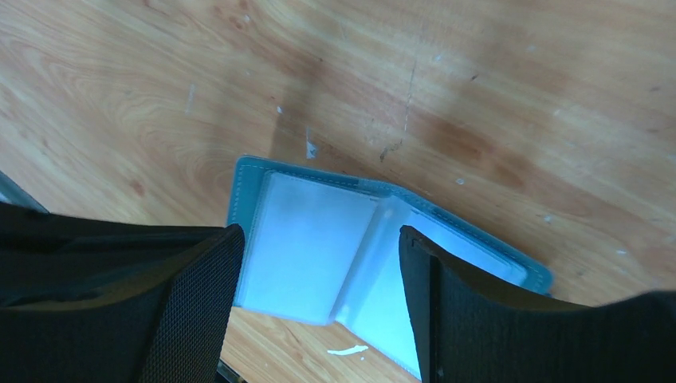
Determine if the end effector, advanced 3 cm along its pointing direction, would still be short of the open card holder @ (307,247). no
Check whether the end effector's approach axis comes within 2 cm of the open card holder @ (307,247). no
